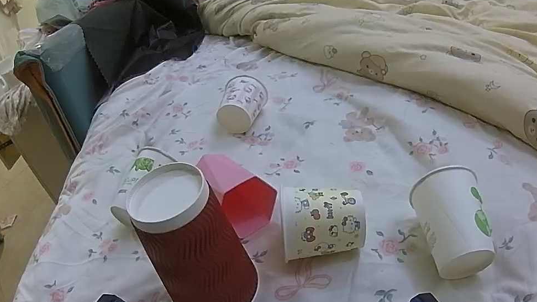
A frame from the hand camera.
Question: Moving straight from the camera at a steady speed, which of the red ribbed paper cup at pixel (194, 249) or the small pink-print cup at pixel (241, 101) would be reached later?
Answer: The small pink-print cup

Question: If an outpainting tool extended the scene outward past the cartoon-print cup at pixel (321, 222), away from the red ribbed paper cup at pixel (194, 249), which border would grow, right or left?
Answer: Right

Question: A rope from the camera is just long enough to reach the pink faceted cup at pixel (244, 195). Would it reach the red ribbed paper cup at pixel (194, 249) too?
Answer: Yes

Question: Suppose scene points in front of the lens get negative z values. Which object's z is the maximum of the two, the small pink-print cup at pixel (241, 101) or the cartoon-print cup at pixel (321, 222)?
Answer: The cartoon-print cup

